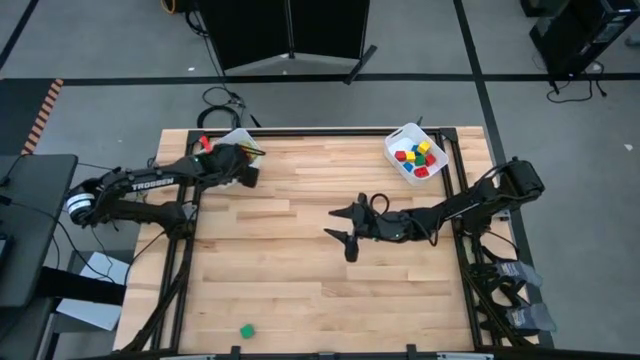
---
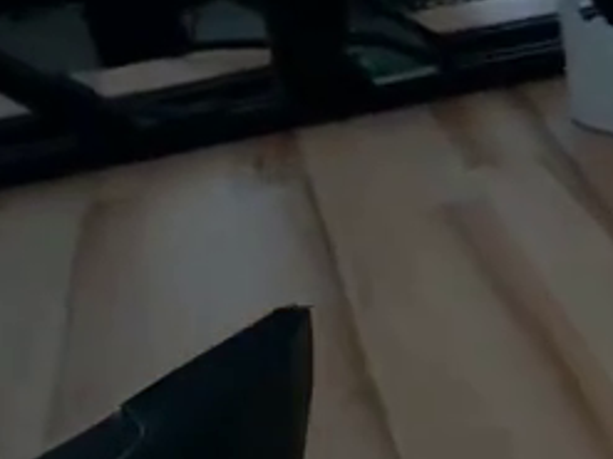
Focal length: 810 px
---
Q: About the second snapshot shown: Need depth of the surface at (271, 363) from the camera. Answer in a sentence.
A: The distance from the camera to the surface at (271, 363) is 3.4 inches.
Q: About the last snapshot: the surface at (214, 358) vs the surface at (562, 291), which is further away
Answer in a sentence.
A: Of the surface at (214, 358) and the surface at (562, 291), the one with the larger depth is the surface at (562, 291).
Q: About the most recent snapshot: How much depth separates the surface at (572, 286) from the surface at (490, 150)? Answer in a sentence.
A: From the camera, the surface at (490, 150) is more distant than the surface at (572, 286) by 4.7 inches.
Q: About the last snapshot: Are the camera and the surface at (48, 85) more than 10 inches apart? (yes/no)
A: Yes.
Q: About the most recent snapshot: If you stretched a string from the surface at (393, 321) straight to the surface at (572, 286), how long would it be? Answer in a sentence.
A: The segment joining the surface at (393, 321) and the surface at (572, 286) has a length of 3.4 inches.
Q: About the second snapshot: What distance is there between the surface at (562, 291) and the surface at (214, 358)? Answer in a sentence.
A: The 3D distance between the surface at (562, 291) and the surface at (214, 358) comes to 12.2 inches.
